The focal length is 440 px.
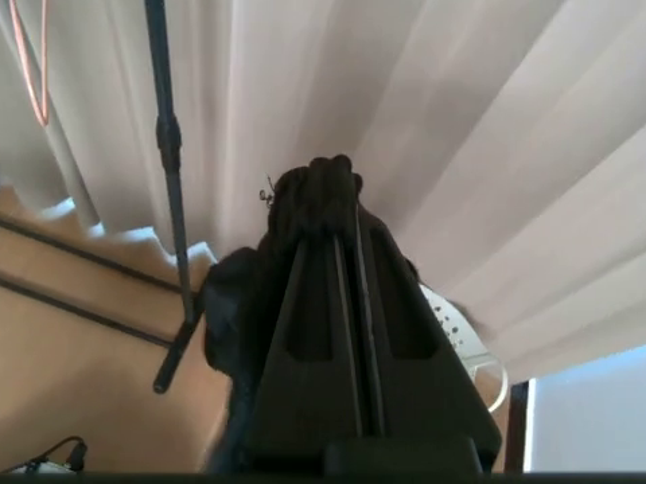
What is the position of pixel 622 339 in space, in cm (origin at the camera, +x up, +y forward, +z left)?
(-22.3, 100.1, -68.2)

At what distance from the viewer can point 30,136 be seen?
3.584 feet

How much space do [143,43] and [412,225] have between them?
1.971 feet

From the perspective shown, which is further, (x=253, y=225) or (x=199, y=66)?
(x=253, y=225)

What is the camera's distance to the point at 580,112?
1.956 ft

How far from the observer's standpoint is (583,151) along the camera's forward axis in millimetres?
647

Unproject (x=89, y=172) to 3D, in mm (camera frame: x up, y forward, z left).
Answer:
(173, 1066, 584)

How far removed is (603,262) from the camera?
0.828 m

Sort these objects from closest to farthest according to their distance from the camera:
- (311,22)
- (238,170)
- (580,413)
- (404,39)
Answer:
(404,39)
(311,22)
(238,170)
(580,413)

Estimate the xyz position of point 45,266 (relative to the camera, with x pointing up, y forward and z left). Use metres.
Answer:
(-0.075, 1.270, 0.832)

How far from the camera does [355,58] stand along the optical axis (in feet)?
2.107

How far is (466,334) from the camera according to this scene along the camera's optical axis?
113.3 centimetres

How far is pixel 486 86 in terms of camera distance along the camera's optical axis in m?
0.607

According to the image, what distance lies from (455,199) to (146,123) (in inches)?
24.59

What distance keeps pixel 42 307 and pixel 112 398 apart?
1.119 ft

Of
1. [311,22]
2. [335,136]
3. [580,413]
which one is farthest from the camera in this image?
[580,413]

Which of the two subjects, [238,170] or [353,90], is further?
[238,170]

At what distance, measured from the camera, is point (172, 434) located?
114.0 cm

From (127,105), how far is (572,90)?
2.694 feet

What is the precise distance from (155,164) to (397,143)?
55.0cm

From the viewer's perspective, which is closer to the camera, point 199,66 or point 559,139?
point 559,139

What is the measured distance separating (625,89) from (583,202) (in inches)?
8.59

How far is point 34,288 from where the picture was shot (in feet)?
4.040
